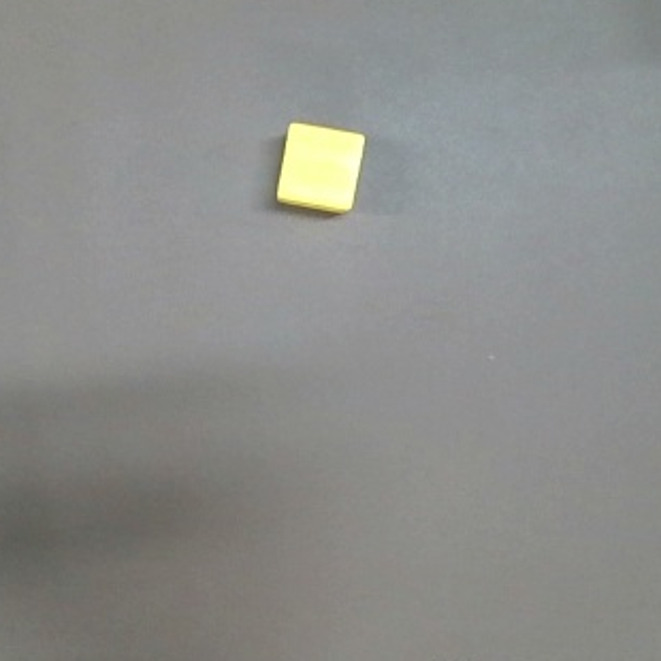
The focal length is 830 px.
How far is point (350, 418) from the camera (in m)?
0.603
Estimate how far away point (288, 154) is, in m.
0.532
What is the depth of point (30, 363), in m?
0.605
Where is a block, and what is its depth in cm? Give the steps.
Pixel: (318, 167)
Edges: (312, 213), (328, 127)
Apparent size = √((328 − 312)² + (213 − 127)²) = 87 px
True size ≈ 5.5 cm
Depth = focal length × true size / apparent size = 830 × 5.5 / 87 = 52.5 cm
